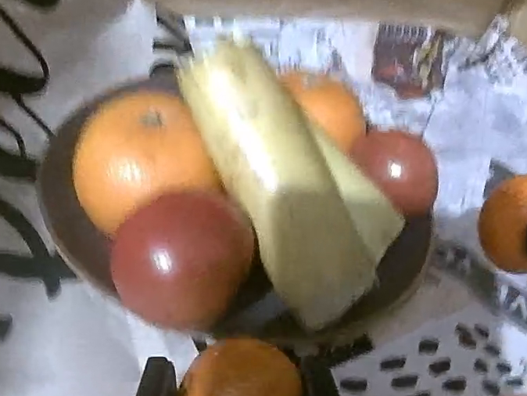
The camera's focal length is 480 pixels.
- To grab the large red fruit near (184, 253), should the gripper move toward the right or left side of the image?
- Left
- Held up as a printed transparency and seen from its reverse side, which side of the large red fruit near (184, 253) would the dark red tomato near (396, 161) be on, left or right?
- Left
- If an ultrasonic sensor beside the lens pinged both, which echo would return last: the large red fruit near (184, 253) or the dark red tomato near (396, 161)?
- The dark red tomato
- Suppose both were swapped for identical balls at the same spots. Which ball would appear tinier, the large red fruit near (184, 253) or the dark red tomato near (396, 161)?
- The dark red tomato
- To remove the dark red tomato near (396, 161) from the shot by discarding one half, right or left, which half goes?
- Right
